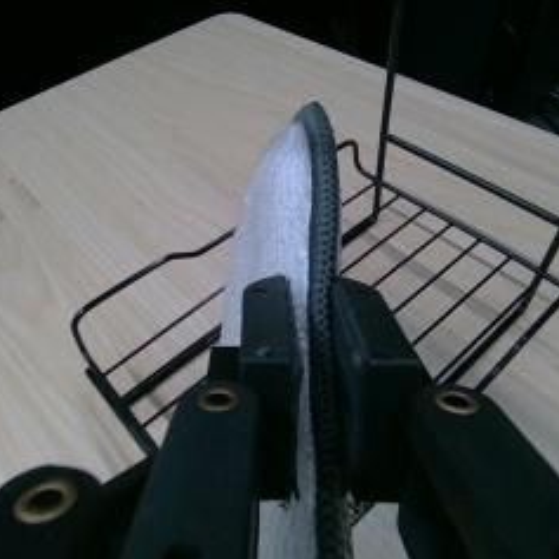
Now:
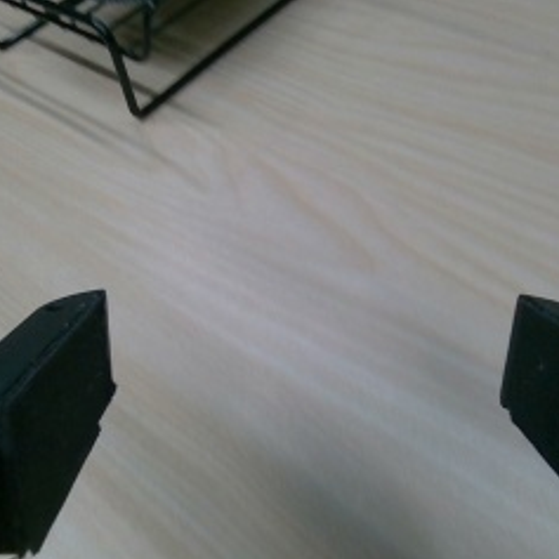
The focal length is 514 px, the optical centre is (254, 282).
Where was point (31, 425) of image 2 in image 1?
on the gripper
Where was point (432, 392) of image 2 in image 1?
out of view
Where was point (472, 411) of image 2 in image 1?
out of view
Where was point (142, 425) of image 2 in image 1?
out of view
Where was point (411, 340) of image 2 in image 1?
out of view
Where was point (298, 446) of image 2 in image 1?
out of view
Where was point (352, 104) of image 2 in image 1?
out of view
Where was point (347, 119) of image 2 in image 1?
out of view
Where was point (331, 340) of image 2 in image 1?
out of view
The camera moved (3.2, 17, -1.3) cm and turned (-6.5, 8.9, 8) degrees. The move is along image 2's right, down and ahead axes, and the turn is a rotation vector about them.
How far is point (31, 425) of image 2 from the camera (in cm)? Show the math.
In image 1: it moves with the camera, so can't triangulate
Depth ≈ 6.9 cm
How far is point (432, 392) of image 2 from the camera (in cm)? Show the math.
In image 1: out of view, so can't triangulate
Depth ≈ 15.2 cm
